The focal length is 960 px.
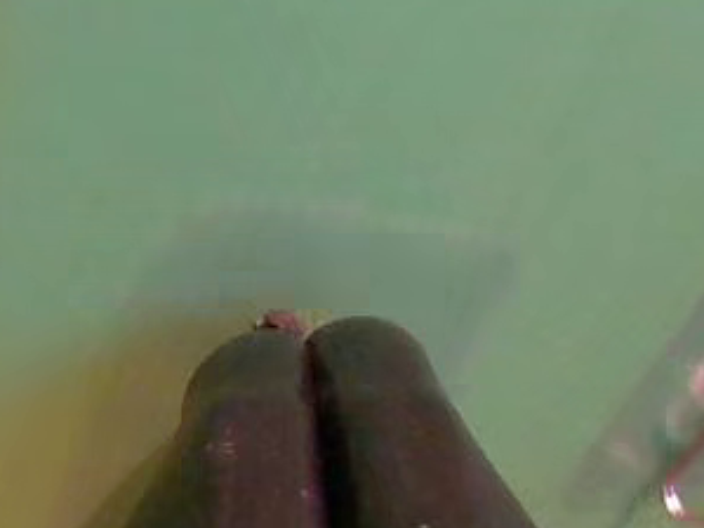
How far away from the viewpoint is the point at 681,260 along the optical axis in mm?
141

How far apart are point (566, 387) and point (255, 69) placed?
0.256ft

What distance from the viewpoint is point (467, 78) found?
0.104m

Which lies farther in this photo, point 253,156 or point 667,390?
point 667,390

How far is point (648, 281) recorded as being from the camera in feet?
0.460

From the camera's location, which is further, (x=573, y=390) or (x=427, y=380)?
(x=573, y=390)

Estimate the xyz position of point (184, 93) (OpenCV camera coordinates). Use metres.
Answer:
(-0.016, -0.016, 0.088)

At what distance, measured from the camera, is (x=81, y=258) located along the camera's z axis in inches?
3.62

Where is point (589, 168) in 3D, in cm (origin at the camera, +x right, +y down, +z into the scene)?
(2.8, -1.1, 12.1)

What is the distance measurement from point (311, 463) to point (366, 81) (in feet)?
0.137

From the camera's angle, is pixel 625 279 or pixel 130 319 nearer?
pixel 130 319

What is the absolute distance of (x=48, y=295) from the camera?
0.092 metres

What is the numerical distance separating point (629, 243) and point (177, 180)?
67mm

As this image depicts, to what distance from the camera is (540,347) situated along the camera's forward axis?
0.450ft

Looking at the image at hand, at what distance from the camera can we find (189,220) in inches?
3.80

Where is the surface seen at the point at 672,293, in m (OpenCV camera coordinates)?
(0.046, 0.004, 0.145)

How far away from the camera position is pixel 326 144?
3.93 inches

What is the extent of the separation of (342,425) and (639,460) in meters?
0.110

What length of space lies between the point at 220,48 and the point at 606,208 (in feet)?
0.197

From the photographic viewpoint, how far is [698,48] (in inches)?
4.66

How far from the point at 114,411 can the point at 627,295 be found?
7.4cm

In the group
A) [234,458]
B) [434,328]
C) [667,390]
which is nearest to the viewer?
[234,458]

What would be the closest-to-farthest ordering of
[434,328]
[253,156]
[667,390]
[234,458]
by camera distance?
[234,458] < [253,156] < [434,328] < [667,390]
